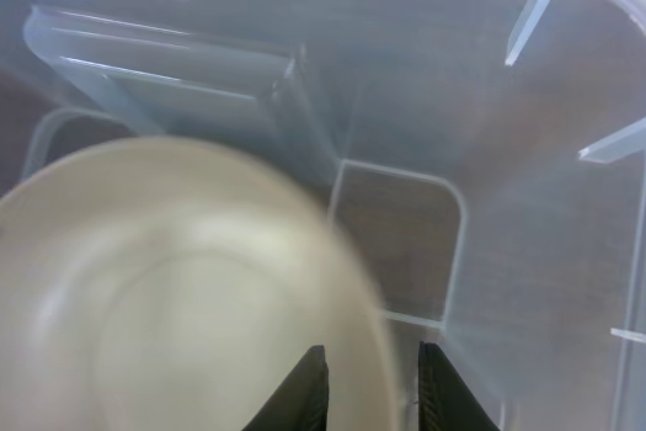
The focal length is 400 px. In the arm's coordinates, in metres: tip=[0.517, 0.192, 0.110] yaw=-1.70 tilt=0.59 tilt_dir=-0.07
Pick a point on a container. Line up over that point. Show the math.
Container: pixel (478, 121)
Where the gripper would land: (372, 322)
Gap right in the image ≈ 0.058 m
Gap up in the image ≈ 0.110 m
Image right, in the arm's axes = (cos(yaw), sin(yaw)) = (cos(-1.70), sin(-1.70)) = (-0.129, -0.992)
Image up, in the arm's axes = (-sin(yaw), cos(yaw)) = (0.992, -0.129)
Move = gap right × image right + gap up × image up = 0.058 × (-0.129, -0.992) + 0.110 × (0.992, -0.129) = (0.102, -0.072) m
Goal = tip + move = (0.517, 0.192) + (0.102, -0.072) = (0.619, 0.120) m
Distance to move = √(0.102² + (-0.072)²) = 0.125 m
Lined up already (within 0.02 m)? 0.125 ≥ 0.02, so no
